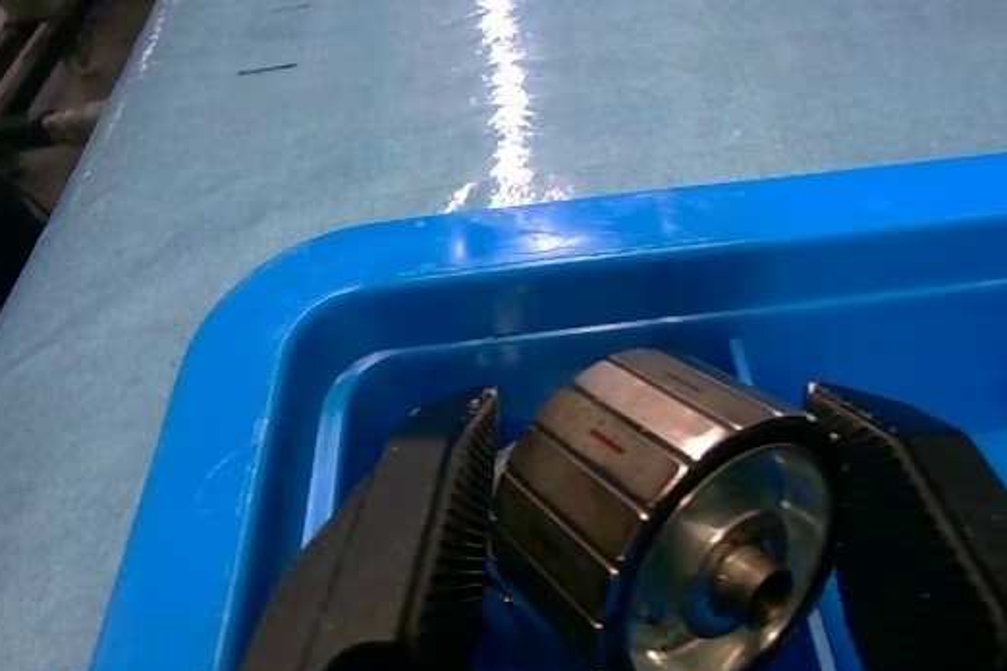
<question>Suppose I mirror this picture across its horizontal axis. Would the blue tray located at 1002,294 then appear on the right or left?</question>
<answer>right</answer>
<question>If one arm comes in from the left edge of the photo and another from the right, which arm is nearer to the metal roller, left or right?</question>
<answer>right</answer>
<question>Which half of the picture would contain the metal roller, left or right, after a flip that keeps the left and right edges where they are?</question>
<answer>right</answer>
